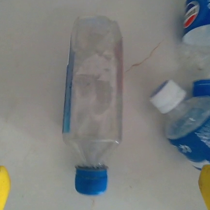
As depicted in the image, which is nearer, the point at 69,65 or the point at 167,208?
the point at 69,65

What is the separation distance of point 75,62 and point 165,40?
0.13m

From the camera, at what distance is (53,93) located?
21.0cm

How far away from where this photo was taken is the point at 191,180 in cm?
22.0

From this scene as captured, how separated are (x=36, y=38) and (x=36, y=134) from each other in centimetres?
10.8

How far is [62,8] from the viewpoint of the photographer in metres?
0.22

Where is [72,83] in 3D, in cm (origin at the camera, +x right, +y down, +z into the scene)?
(-3.0, -1.9, 17.2)

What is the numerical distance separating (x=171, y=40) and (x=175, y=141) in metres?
0.13

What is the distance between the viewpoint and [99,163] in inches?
6.82

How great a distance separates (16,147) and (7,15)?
0.15 metres

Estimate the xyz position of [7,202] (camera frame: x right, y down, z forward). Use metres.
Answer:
(-0.100, 0.099, 0.190)

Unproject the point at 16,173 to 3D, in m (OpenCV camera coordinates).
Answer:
(-0.092, 0.071, 0.194)

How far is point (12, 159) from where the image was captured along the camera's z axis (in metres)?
0.20

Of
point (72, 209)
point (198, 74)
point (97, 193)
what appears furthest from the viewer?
point (198, 74)

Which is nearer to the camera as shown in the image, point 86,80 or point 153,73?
point 86,80

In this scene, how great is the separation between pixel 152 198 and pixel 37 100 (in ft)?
0.55

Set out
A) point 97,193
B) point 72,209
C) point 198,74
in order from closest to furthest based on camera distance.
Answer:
point 97,193 < point 72,209 < point 198,74

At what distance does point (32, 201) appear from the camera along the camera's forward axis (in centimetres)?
19.3

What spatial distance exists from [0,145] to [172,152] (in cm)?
18.8

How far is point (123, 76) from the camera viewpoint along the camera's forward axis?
224 millimetres

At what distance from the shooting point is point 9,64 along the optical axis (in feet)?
0.68

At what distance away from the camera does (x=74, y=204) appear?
0.20m

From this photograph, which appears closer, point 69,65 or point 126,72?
point 69,65
